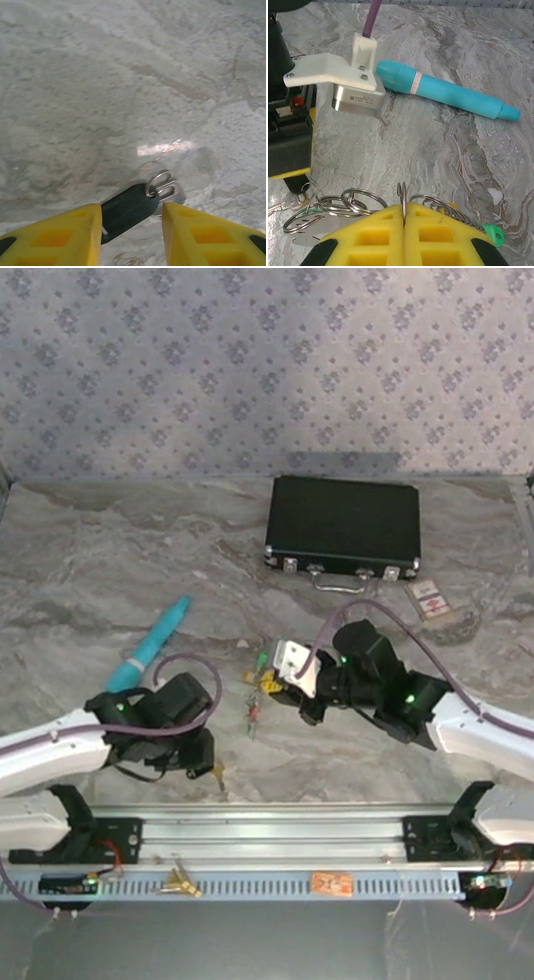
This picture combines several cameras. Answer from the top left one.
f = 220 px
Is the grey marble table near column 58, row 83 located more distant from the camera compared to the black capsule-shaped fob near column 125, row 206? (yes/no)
No
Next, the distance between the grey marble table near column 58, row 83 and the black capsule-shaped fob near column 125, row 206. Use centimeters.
Roughly 7.1 centimeters
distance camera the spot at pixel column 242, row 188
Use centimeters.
Roughly 14.4 centimeters
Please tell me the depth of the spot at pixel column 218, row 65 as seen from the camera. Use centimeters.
Roughly 11.4 centimeters
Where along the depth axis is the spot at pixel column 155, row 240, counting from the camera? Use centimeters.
Roughly 13.4 centimeters
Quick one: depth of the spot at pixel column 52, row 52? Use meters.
Roughly 0.089 meters
